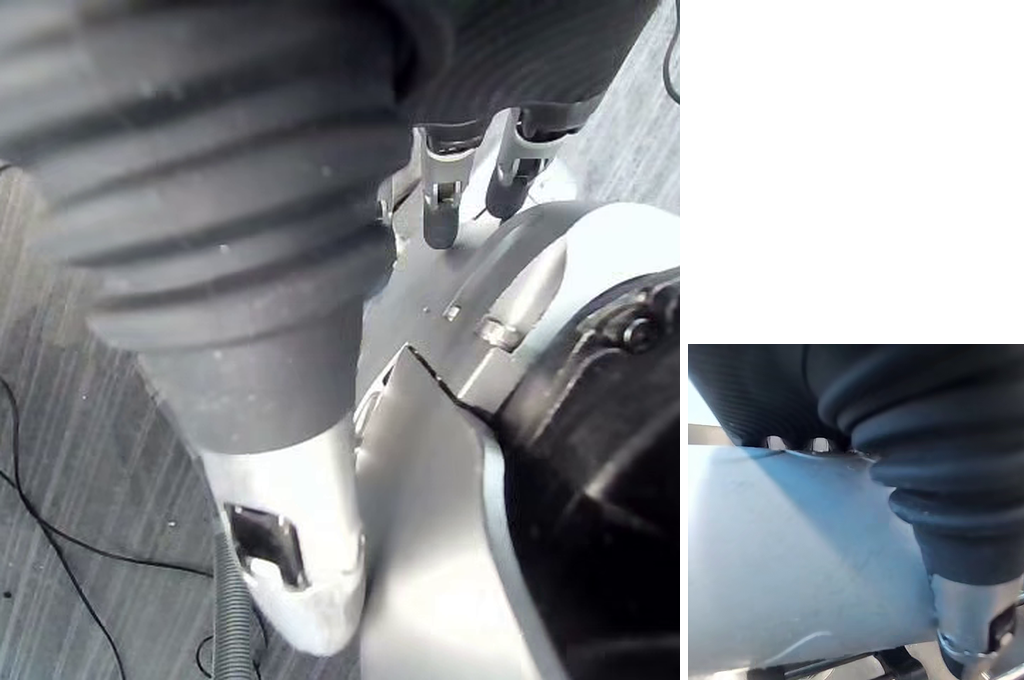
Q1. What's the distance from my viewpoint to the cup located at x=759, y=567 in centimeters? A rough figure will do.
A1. 6

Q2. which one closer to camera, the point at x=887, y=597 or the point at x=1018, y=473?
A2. point at x=1018, y=473

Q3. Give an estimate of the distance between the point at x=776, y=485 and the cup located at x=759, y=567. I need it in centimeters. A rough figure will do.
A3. 3

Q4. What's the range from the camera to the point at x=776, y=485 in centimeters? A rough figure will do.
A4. 7

